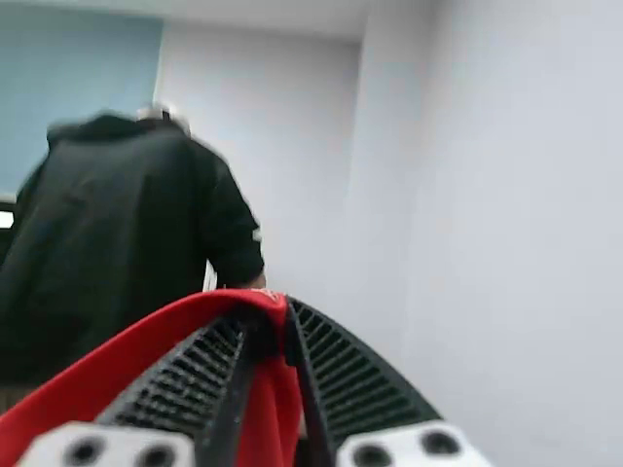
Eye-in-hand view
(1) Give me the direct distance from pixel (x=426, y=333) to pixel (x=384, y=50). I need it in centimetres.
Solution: 83.5 cm
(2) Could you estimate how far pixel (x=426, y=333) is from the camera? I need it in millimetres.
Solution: 1081 mm
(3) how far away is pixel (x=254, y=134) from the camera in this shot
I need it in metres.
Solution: 1.460 m
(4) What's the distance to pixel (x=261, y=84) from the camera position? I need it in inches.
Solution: 58.8 in
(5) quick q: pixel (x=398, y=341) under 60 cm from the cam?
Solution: No
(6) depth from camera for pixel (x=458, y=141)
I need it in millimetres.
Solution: 1025 mm
